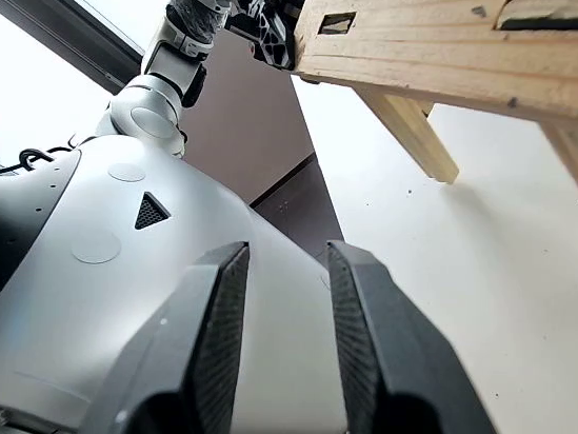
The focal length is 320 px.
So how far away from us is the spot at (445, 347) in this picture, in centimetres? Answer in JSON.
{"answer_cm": 5.9}

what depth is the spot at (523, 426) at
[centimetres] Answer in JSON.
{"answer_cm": 22.9}

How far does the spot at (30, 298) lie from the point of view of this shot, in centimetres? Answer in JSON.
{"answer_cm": 14.2}

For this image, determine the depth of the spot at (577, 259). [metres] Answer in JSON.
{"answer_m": 0.257}

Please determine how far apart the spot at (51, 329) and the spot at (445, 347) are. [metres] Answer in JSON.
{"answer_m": 0.155}

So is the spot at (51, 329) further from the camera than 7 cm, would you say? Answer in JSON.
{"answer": true}

